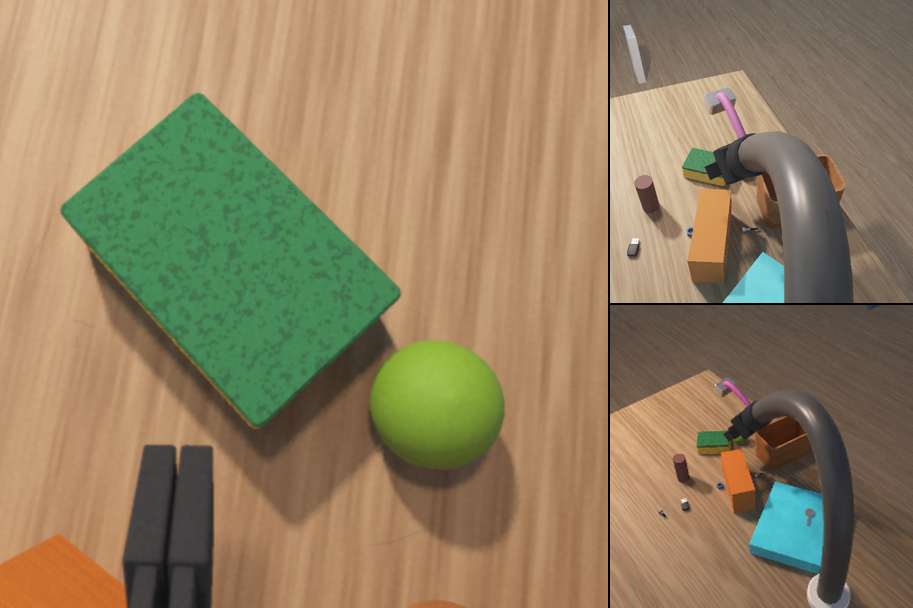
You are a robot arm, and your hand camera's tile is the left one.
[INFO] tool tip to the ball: 86 mm
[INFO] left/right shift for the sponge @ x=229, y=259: 10 mm right
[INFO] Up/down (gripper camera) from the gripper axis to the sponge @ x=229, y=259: up
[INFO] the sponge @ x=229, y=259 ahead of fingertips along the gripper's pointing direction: 81 mm
